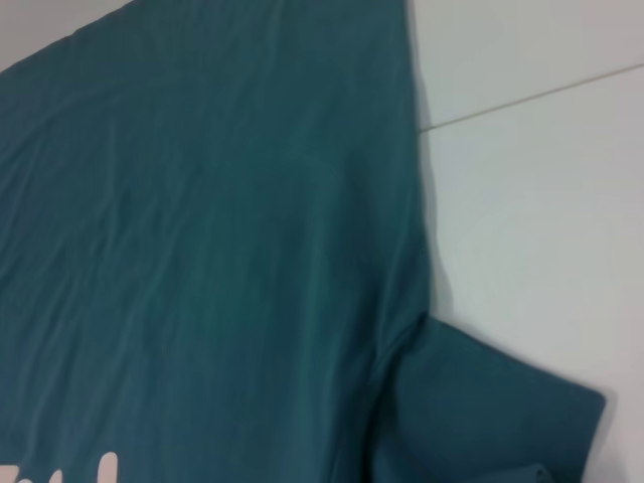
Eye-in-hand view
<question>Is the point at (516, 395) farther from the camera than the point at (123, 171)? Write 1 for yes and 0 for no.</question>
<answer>0</answer>
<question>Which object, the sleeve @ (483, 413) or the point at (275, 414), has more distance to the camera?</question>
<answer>the point at (275, 414)</answer>
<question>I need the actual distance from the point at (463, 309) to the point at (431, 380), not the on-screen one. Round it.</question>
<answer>4 cm</answer>
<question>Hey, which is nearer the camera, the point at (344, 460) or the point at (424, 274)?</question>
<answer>the point at (344, 460)</answer>
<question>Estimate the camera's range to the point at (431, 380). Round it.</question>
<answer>26 cm</answer>
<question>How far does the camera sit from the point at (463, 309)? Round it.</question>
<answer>27 cm</answer>
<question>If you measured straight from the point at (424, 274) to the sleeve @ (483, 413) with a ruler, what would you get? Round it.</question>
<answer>7 cm</answer>
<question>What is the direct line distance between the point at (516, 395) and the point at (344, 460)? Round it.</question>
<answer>7 cm</answer>
